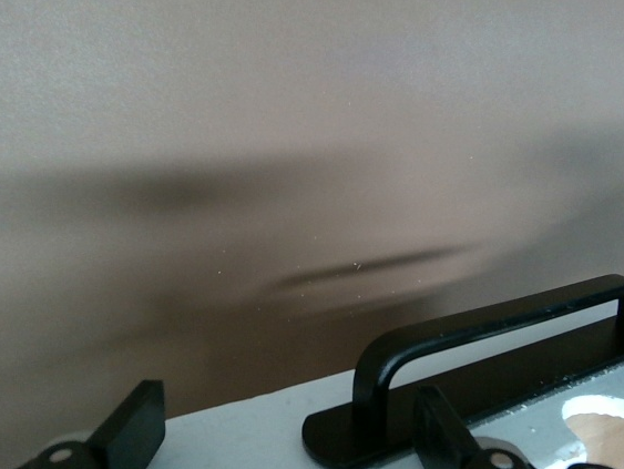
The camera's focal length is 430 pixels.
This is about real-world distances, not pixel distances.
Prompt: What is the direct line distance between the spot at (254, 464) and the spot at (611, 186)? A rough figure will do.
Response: about 428 millimeters

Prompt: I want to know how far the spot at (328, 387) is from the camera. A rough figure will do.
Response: about 180 millimeters

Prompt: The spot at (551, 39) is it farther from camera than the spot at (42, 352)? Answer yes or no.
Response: yes

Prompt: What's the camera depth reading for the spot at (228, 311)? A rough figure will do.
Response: about 269 millimeters

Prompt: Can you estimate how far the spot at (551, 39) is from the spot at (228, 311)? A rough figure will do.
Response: about 323 millimeters

